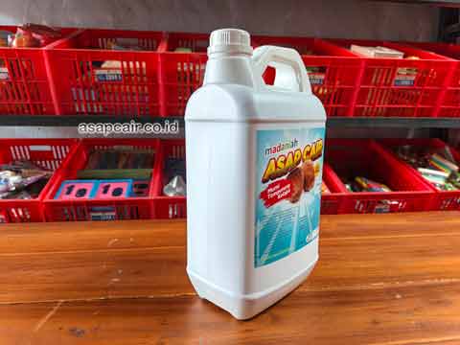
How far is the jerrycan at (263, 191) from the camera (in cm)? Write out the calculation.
Edge pixels: (246, 31), (246, 319)
Real size ≈ 35.4 cm
Apparent size = 319 - 31 = 288 px
Focal length ≈ 310 px
Depth = focal length · real size / apparent size = 310 · 35.4 / 288 = 38.1 cm
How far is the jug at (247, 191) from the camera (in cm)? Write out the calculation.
Edge pixels: (247, 32), (247, 319)
Real size ≈ 35.3 cm
Apparent size = 319 - 32 = 287 px
Depth = focal length · real size / apparent size = 310 · 35.3 / 287 = 38.1 cm
